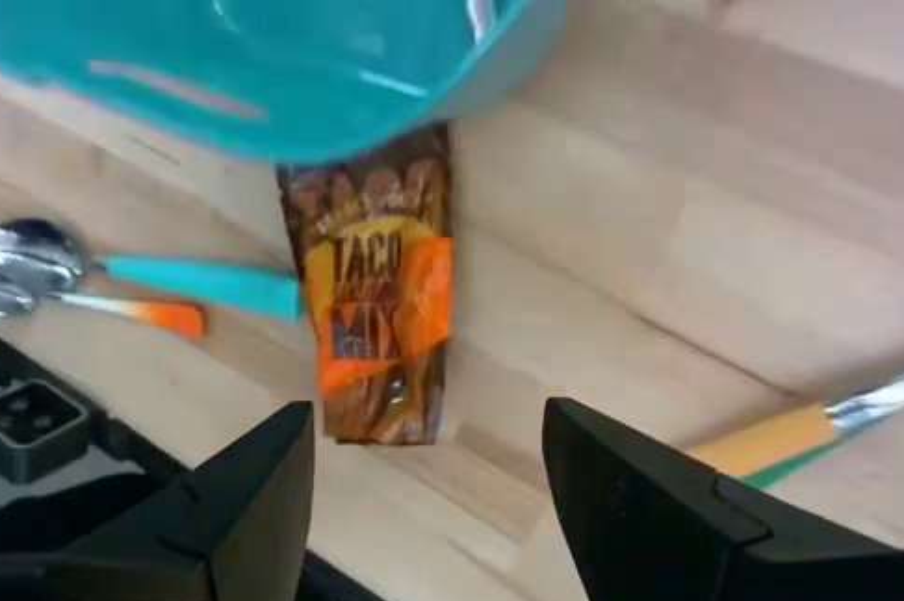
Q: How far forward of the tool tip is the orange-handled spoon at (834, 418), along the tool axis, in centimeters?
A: 7.8 cm
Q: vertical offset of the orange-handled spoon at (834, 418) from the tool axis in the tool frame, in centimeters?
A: Down 4.0 cm
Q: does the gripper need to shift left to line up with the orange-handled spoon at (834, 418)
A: No
